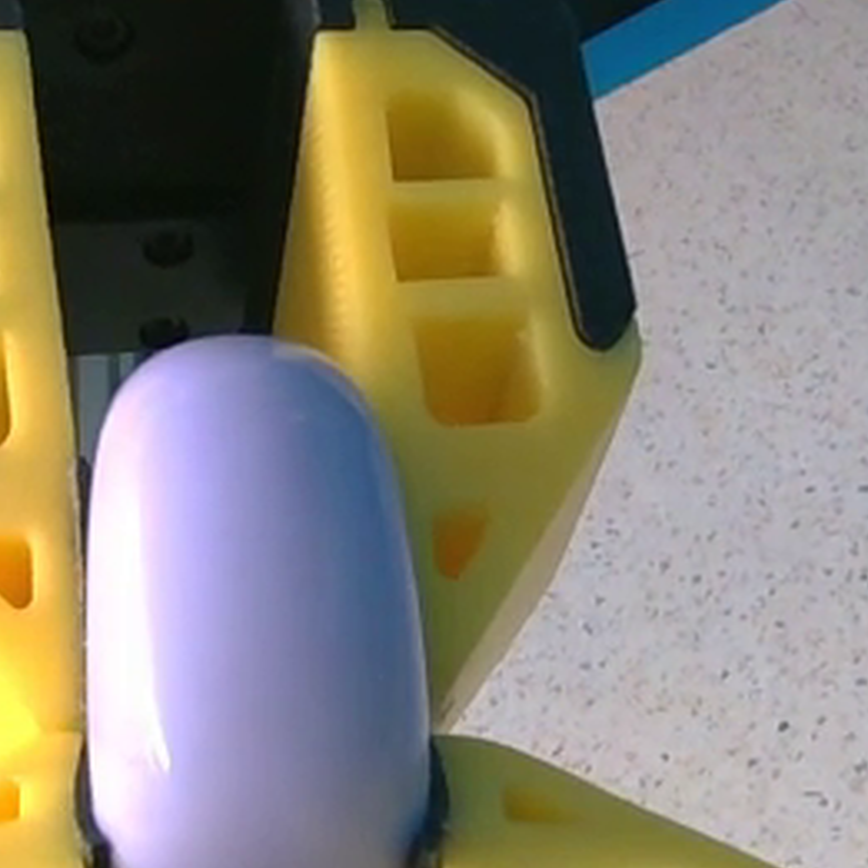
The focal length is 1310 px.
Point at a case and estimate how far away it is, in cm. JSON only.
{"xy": [254, 626], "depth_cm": 7.1}
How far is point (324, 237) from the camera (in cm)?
11.9
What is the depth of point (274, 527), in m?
0.073
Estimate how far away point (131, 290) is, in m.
0.157
